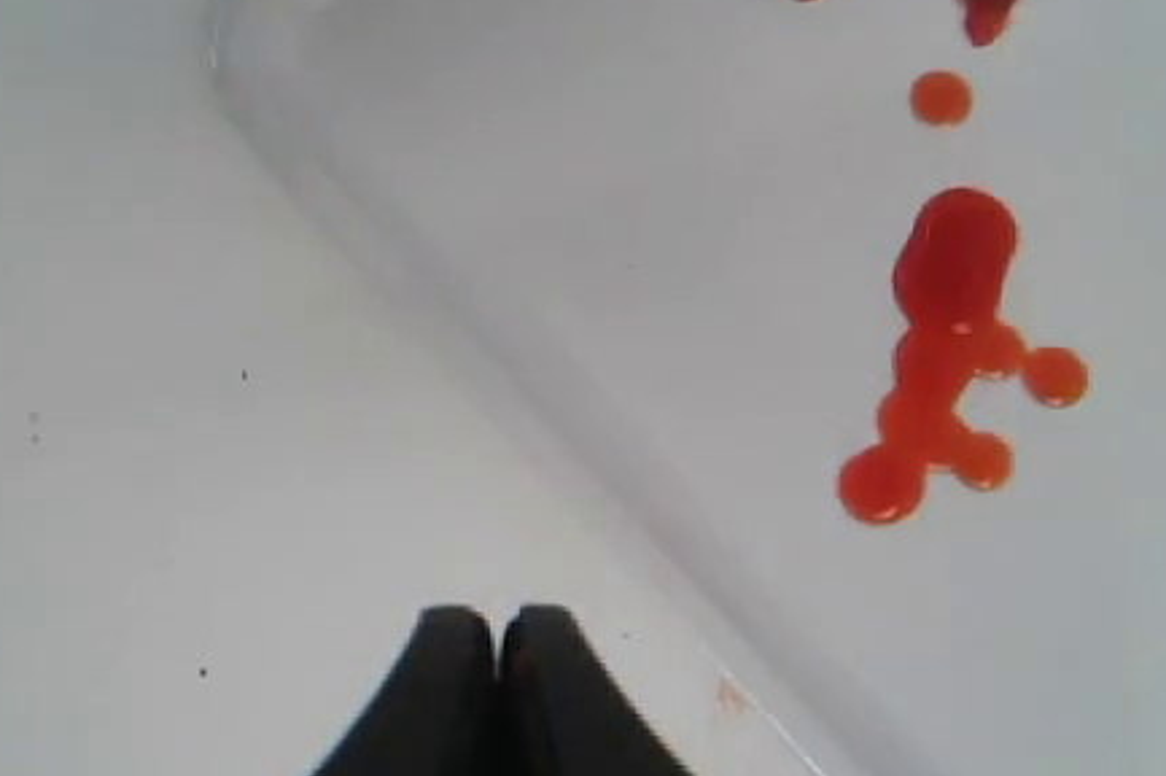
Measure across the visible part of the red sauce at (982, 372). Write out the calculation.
True size ≈ 3.2 cm
Edges: (895, 349), (1077, 398)
Size in pixels = √((1077 − 895)² + (398 − 349)²) = 188 px
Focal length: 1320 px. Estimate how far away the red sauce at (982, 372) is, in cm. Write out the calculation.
Depth = focal length × true size / size in pixels = 1320 × 3.2 / 188 = 22.5 cm
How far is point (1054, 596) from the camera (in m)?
0.232
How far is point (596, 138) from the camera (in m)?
0.257
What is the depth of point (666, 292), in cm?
25.0
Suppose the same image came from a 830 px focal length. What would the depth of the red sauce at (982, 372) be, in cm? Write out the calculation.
Depth = focal length × true size / size in pixels = 830 × 3.2 / 188 = 14.1 cm
